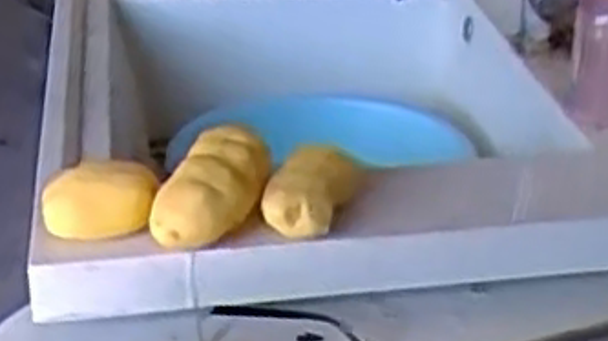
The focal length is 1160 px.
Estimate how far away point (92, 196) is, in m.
0.871
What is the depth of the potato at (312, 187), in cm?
90.5
